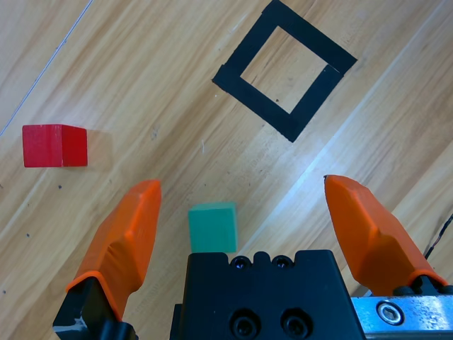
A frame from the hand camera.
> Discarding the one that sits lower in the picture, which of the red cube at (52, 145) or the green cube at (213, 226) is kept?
the red cube
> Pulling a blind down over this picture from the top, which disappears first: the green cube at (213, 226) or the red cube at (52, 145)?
the red cube
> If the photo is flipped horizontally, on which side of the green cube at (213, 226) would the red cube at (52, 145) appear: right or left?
right
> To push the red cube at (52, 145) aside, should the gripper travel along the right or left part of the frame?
left
